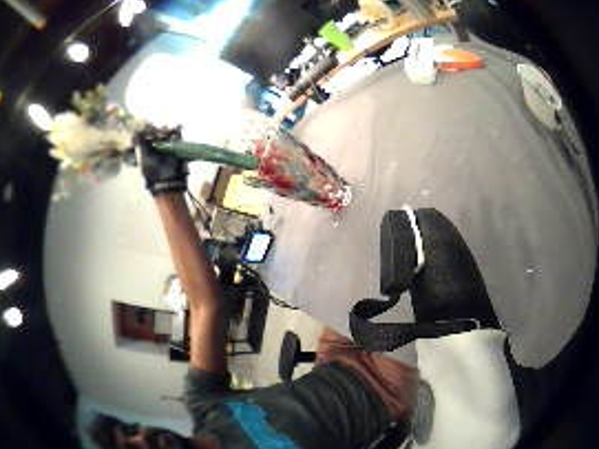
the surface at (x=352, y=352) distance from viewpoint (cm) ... 39.3
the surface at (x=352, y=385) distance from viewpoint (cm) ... 29.0
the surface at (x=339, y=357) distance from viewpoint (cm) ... 40.9
